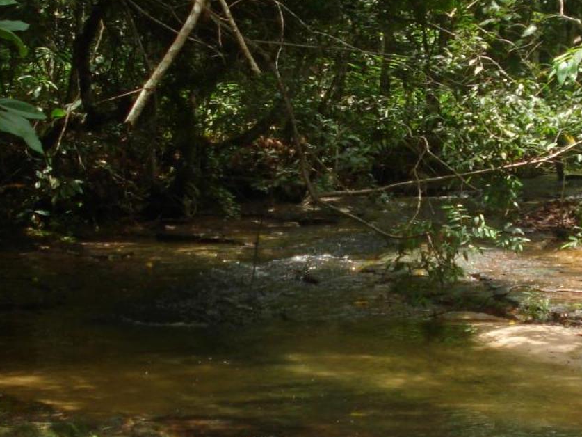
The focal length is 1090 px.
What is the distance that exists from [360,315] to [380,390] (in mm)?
2614

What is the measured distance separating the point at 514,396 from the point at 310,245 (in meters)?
6.27

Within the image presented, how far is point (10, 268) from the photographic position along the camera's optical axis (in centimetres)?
1129

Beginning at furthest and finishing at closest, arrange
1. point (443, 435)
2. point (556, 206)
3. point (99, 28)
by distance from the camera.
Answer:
point (556, 206) → point (99, 28) → point (443, 435)

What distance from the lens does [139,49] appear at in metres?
7.94

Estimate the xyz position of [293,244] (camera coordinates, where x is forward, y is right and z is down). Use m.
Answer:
(12.94, 0.03, 0.31)

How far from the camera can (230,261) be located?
1179cm

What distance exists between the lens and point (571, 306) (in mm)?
9318

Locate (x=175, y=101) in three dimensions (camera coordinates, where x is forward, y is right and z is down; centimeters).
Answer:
(1170, -123, -124)

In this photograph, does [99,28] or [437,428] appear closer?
[437,428]

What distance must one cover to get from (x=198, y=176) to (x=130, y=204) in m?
0.96

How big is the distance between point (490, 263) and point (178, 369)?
5.49 meters

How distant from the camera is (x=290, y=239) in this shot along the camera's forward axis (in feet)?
43.7

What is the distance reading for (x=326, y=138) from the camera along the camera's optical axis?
7.65 metres

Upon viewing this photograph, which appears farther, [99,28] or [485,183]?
[99,28]

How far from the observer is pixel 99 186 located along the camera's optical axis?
13638 mm

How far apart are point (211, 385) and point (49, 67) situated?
6651mm

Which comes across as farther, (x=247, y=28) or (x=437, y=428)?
(x=247, y=28)

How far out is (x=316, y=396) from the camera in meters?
6.75

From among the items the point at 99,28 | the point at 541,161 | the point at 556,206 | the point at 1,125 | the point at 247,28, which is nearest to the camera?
the point at 1,125

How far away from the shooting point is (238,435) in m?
5.89

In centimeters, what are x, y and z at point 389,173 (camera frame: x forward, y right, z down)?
(1695, 150, -68)

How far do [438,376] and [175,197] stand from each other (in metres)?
7.76
